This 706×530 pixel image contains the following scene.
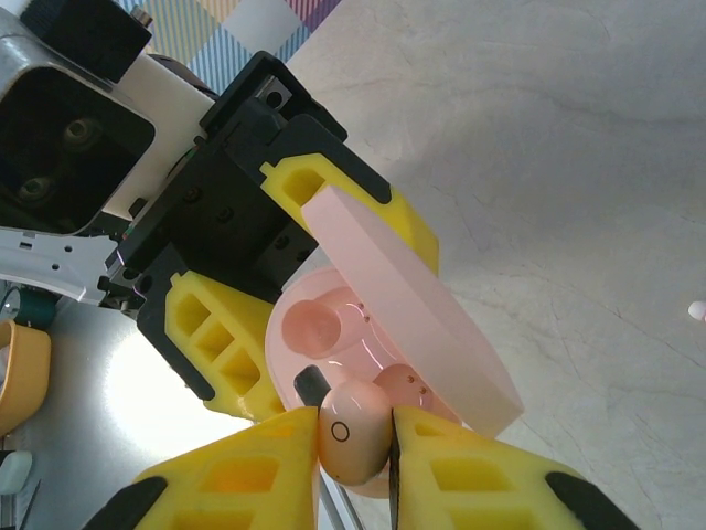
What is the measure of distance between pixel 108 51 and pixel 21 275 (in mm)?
327

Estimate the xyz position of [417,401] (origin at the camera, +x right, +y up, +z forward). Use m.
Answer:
(0.016, -0.031, 0.098)

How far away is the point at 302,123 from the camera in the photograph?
0.417ft

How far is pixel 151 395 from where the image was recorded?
54.3 centimetres

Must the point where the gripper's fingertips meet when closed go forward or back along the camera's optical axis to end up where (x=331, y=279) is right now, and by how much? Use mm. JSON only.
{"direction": "forward", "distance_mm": 20}

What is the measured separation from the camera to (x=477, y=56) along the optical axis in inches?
17.13

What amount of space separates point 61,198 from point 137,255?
0.04 metres

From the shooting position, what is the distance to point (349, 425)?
0.08 meters

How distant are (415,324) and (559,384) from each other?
11.09 inches

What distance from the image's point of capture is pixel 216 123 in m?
0.15

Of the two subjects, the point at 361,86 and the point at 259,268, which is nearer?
the point at 259,268

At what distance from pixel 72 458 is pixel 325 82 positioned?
0.61 metres

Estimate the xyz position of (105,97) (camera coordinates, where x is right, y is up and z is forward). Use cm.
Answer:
(-5.6, 3.9, 9.9)

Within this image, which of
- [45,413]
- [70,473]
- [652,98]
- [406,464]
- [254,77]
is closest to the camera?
[406,464]

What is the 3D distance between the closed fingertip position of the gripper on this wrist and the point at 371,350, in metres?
0.02

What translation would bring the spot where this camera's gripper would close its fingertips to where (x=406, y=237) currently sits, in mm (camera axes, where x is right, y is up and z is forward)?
(14, 43, 22)

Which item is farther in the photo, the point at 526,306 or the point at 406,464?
the point at 526,306

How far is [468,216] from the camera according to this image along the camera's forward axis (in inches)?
15.13

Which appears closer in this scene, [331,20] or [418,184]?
[418,184]

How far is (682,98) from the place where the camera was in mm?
320

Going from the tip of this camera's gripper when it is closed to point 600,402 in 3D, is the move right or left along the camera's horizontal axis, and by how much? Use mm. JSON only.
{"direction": "right", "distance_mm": 168}

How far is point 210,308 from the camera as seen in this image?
4.97 inches

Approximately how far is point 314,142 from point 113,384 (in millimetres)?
601

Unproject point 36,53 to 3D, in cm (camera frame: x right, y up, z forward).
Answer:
(-6.2, 4.2, 8.6)

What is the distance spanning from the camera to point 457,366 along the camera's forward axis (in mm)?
69

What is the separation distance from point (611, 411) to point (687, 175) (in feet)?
0.57

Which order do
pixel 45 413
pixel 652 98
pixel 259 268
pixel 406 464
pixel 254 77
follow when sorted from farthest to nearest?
pixel 45 413 → pixel 652 98 → pixel 259 268 → pixel 254 77 → pixel 406 464
